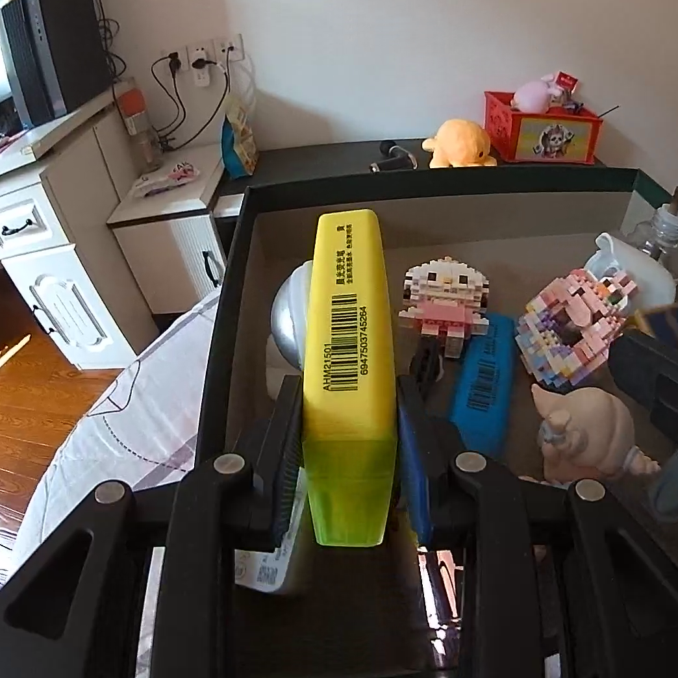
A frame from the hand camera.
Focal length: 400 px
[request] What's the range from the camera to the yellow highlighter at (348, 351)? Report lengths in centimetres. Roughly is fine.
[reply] It's roughly 11 cm from the lens.
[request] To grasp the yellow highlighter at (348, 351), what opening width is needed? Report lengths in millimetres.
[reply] 25 mm or so.
